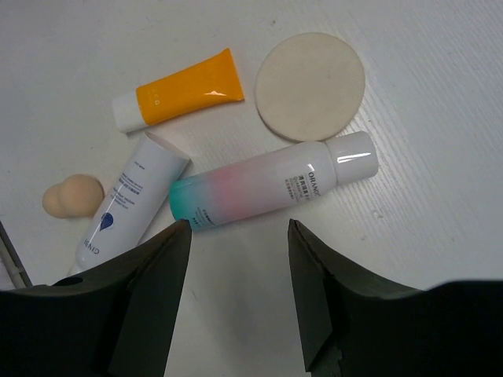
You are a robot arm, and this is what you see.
Determine whether the white tube at (130, 206) is within 200 millimeters of the end-effector fingertips. Write 1 for yes and 0 for no.

1

